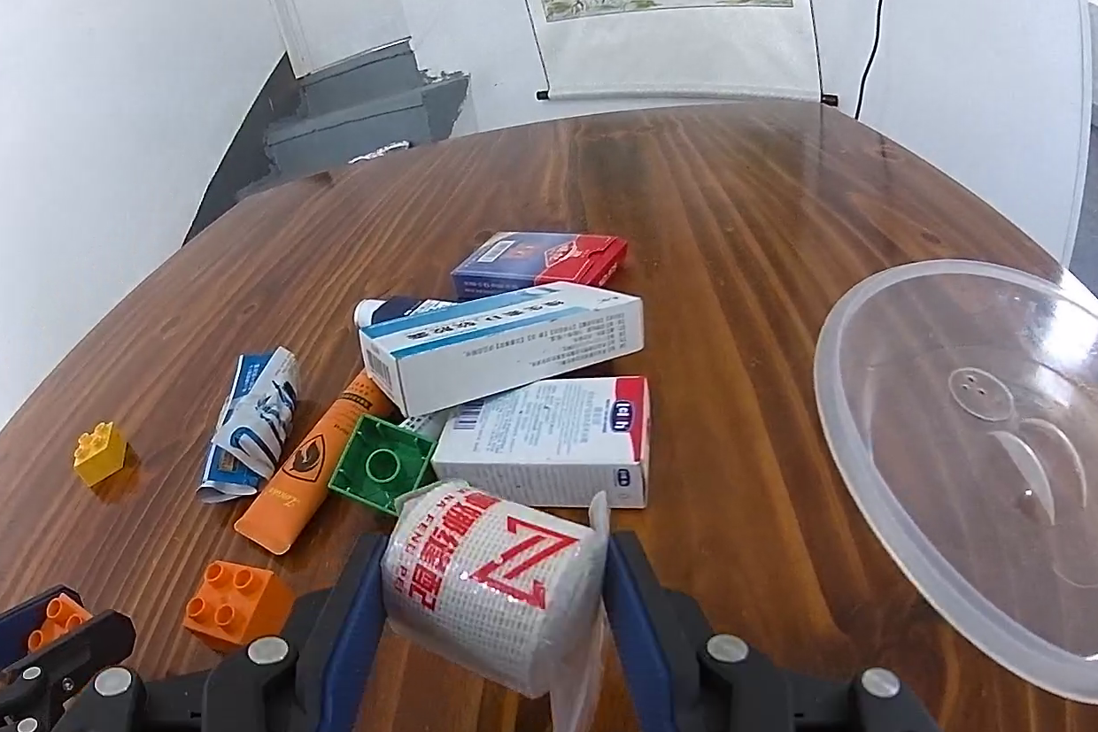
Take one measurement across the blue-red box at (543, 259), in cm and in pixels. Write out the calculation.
True size ≈ 10.5 cm
Edge pixels: (453, 269), (626, 251)
Size in pixels = √((626 − 453)² + (269 − 251)²) = 174 px
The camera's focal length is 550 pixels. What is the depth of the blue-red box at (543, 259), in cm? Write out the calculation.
Distance = focal length × true size ÷ size in pixels = 550 × 10.5 ÷ 174 = 33.2 cm
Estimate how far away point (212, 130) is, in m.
1.635
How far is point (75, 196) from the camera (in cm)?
125.6
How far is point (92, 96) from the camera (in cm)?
117.0
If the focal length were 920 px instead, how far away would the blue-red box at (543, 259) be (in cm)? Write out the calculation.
Distance = focal length × true size ÷ size in pixels = 920 × 10.5 ÷ 174 = 55.5 cm
